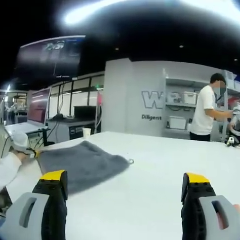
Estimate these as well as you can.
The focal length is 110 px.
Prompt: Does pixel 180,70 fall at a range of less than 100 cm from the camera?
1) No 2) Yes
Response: 1

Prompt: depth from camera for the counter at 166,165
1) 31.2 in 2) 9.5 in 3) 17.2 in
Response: 3

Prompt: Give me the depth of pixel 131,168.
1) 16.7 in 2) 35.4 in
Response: 1

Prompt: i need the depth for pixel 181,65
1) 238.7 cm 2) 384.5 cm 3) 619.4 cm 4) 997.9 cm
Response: 1

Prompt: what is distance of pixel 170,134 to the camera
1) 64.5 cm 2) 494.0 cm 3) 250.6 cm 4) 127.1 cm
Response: 3

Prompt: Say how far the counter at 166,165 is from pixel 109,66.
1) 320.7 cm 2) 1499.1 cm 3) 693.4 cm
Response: 1

